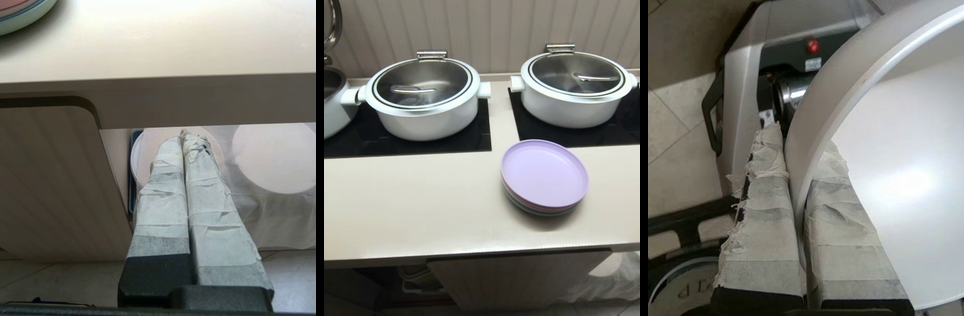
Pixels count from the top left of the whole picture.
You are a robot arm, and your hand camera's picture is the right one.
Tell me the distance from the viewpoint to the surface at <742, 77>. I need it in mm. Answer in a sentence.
The depth of the surface at <742, 77> is 835 millimetres.
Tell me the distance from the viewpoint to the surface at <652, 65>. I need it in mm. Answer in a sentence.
The depth of the surface at <652, 65> is 976 millimetres.
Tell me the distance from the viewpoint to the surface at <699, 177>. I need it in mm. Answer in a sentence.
The depth of the surface at <699, 177> is 1147 millimetres.
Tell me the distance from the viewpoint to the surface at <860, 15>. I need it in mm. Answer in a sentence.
The depth of the surface at <860, 15> is 868 millimetres.
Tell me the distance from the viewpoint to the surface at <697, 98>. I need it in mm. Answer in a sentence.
The depth of the surface at <697, 98> is 1052 millimetres.
